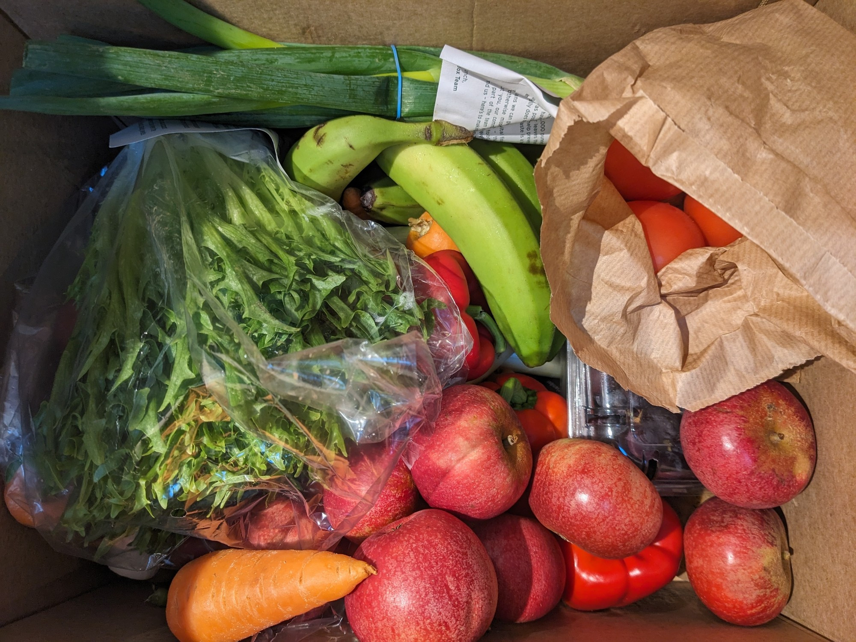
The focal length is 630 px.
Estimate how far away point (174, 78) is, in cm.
31.5
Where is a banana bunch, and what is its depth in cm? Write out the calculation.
Location: (457, 203)
Endpoints: (341, 118), (560, 336)
Size in pixels = √((560 - 341)² + (336 - 118)²) = 309 px
Physical size ≈ 18.3 cm
Distance = focal length · physical size / size in pixels = 630 · 18.3 / 309 = 37.3 cm
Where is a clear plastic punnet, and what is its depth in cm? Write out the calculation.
Location: (628, 426)
Endpoints: (566, 356), (700, 490)
Size in pixels = √((700 - 566)² + (490 - 356)²) = 190 px
Physical size ≈ 12.1 cm
Distance = focal length · physical size / size in pixels = 630 · 12.1 / 190 = 40.1 cm
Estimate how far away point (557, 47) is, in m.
0.390
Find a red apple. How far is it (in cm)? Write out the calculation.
Location: (473, 455)
Endpoints: (468, 515), (478, 387)
Size in pixels = √((478 - 468)² + (515 - 387)²) = 128 px
Physical size ≈ 7.1 cm
Distance = focal length · physical size / size in pixels = 630 · 7.1 / 128 = 34.9 cm
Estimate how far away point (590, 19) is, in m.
0.372
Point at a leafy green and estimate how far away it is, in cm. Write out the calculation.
Location: (199, 341)
Endpoints: (96, 553), (285, 180)
Size in pixels = √((285 - 96)² + (553 - 180)²) = 418 px
Physical size ≈ 20.7 cm
Distance = focal length · physical size / size in pixels = 630 · 20.7 / 418 = 31.2 cm
